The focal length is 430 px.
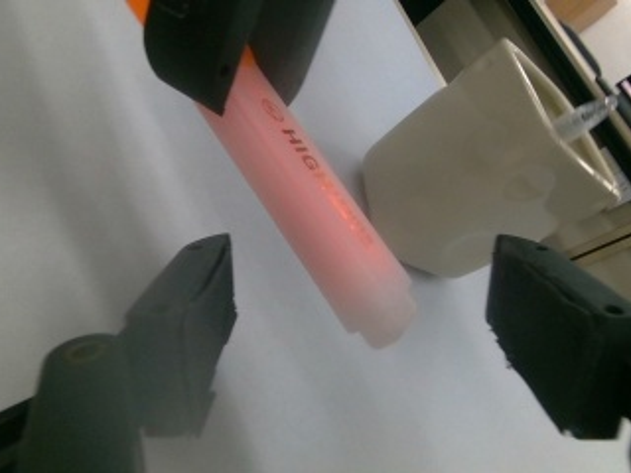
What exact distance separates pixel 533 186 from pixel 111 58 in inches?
7.59

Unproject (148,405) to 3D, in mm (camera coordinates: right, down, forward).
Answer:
(-26, 27, 68)

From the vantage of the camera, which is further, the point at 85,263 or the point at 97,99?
the point at 97,99

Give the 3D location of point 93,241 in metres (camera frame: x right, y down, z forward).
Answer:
(-0.073, 0.002, 0.142)

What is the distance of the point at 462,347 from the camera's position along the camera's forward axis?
0.253 meters

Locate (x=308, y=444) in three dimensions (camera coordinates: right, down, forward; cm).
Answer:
(-0.2, 7.7, 15.7)

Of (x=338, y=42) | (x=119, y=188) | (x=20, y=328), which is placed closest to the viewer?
(x=20, y=328)

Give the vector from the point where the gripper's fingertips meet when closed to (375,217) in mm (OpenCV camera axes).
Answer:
(23, -17, 126)

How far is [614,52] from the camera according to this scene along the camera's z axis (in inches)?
102.98

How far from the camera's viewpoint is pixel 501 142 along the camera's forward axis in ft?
0.605

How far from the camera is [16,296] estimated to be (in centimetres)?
12.1

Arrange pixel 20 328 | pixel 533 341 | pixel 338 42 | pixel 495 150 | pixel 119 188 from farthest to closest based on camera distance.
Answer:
pixel 338 42
pixel 495 150
pixel 119 188
pixel 20 328
pixel 533 341

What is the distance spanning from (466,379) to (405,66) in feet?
1.017

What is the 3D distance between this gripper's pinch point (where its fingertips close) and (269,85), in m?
0.053

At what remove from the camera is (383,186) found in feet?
0.785

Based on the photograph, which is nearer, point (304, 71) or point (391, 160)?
point (304, 71)

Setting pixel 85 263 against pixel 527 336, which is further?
pixel 85 263

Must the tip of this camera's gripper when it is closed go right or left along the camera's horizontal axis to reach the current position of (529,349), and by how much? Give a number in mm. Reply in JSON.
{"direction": "right", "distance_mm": 31}

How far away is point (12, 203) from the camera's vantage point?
132mm

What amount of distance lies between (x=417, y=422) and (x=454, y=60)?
154.3cm

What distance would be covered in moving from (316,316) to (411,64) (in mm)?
340

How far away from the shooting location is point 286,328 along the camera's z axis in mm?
177

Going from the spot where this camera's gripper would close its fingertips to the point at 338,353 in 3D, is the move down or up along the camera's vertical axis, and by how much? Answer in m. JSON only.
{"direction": "down", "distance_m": 0.045}

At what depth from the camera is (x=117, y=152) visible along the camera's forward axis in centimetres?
16.4

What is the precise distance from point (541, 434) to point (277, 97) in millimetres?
265

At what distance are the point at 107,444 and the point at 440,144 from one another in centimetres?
19.8

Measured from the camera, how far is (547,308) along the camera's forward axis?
0.077 meters
